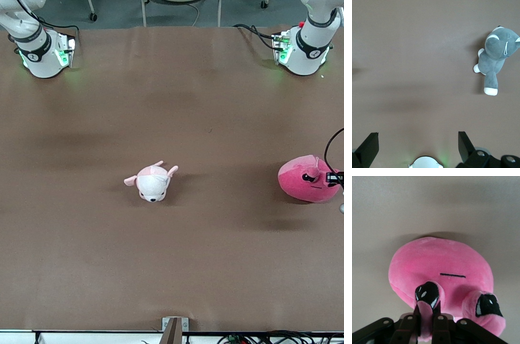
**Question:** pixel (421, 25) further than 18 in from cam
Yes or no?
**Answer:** Yes.

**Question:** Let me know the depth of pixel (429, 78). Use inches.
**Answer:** 25.9 in.

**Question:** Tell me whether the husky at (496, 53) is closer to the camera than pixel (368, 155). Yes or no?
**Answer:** No.

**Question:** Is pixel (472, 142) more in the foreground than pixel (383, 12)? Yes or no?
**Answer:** No.

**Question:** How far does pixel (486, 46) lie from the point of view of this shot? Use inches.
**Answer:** 20.5 in.

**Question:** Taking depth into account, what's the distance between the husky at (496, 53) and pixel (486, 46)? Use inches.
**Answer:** 1.7 in.

